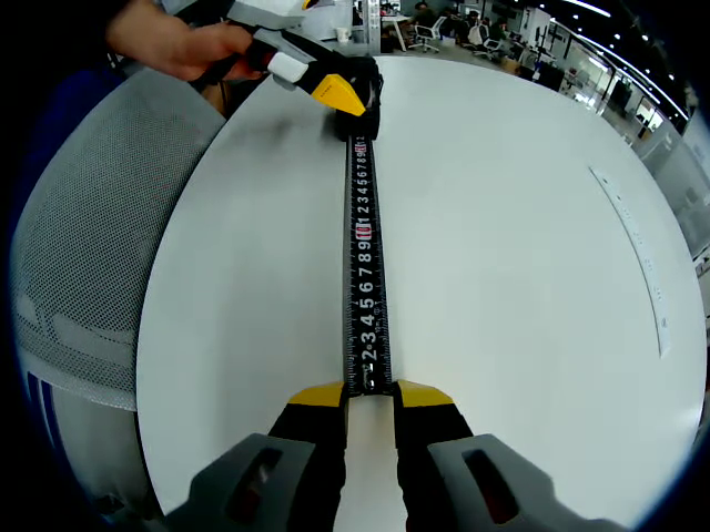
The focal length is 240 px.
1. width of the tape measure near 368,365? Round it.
2 cm
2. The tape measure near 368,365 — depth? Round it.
12 cm
